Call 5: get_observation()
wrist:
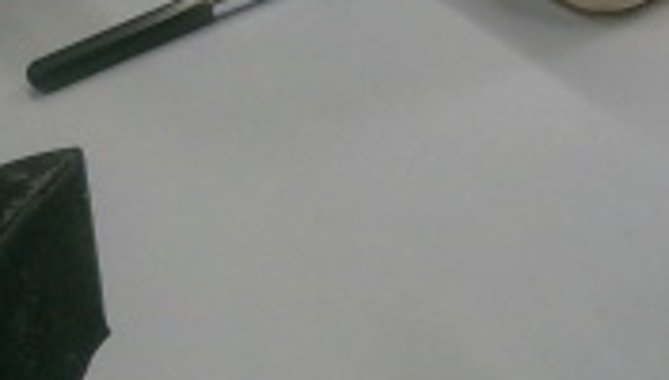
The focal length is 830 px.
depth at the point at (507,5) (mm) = 319
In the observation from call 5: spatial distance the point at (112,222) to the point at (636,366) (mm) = 158
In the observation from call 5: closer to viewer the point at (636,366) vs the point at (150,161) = point at (636,366)
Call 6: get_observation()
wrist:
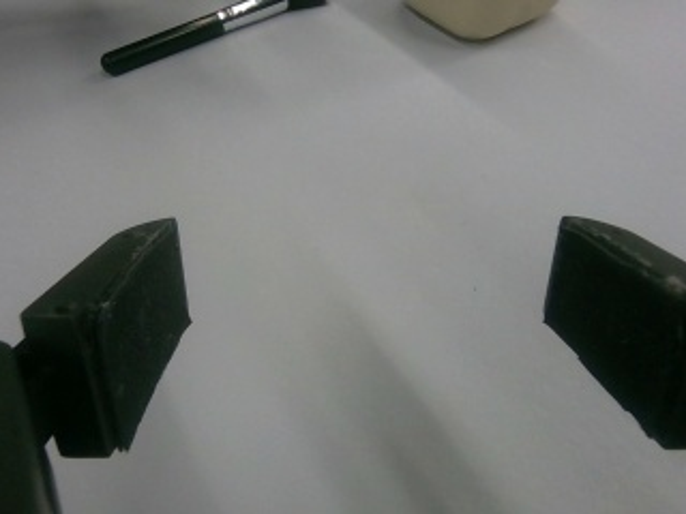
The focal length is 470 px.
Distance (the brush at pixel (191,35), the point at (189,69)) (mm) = 24
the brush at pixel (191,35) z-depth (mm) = 274
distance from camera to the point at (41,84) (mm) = 263
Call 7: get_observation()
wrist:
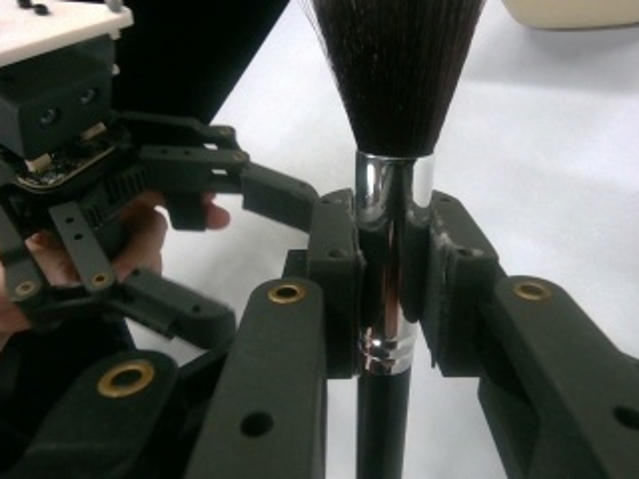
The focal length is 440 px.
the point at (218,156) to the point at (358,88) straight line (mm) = 139
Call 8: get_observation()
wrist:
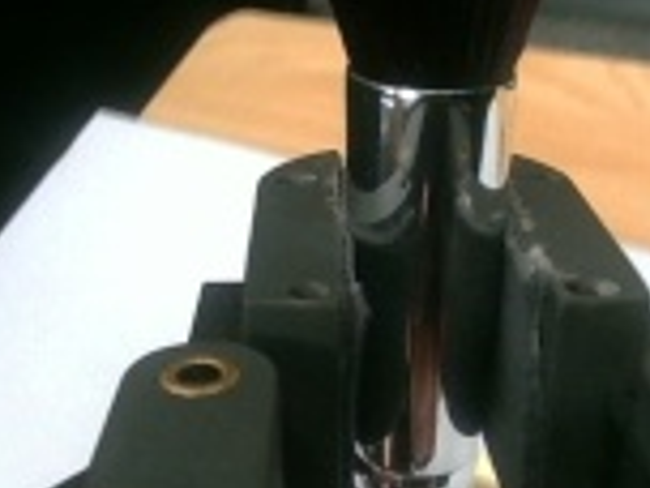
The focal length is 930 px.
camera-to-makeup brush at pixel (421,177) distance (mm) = 88
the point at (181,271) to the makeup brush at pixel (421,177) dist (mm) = 354
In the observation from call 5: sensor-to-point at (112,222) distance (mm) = 259
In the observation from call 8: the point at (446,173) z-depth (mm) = 88
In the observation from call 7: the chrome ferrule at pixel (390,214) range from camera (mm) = 88
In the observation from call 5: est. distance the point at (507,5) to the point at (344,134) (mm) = 94
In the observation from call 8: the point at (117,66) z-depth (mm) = 1091
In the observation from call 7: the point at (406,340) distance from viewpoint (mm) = 97
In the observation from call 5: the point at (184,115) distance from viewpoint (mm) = 293
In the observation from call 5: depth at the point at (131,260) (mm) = 246
